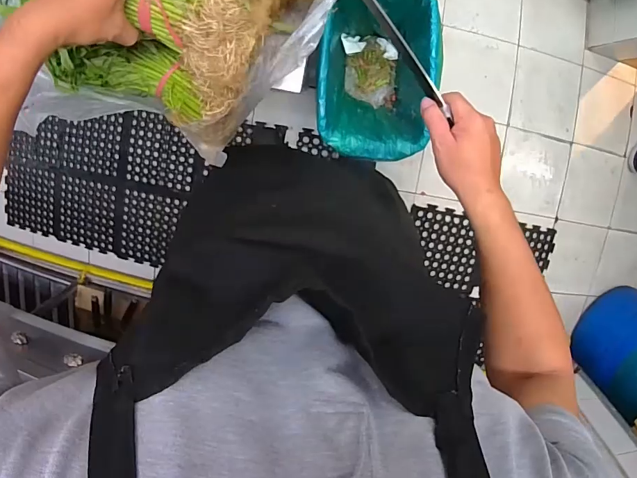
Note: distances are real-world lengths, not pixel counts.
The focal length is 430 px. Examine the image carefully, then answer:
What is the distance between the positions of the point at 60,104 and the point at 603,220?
1903mm

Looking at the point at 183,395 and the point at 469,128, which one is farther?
the point at 469,128

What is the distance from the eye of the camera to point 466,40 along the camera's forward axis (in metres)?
1.348

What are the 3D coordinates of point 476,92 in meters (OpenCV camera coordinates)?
(0.577, -0.507, 1.397)

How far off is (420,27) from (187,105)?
703mm

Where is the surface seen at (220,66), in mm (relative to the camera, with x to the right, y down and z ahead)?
(-96, -170, 392)

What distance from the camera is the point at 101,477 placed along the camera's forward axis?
0.170m

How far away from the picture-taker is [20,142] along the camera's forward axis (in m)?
1.436

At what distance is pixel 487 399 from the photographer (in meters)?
0.267

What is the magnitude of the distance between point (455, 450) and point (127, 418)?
185 mm

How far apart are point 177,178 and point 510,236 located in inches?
49.89

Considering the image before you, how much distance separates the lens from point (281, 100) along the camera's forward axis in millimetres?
1439

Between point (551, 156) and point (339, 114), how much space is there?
917 millimetres

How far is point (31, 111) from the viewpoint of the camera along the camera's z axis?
1.452 feet

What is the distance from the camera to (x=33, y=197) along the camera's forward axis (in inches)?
59.18

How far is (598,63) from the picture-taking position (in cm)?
133.3

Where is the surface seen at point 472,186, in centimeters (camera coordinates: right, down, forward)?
(18.2, -5.8, 47.8)

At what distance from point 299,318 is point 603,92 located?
169.8cm

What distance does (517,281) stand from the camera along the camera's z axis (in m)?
0.443
